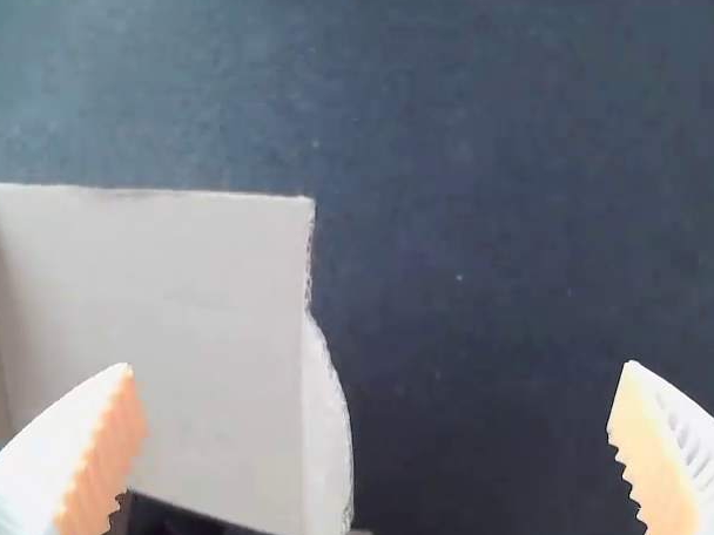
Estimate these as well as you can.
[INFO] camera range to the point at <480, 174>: 37 centimeters
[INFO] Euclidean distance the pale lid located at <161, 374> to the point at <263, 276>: 6 centimeters
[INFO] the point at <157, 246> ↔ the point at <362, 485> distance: 18 centimeters
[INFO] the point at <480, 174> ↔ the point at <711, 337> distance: 17 centimeters
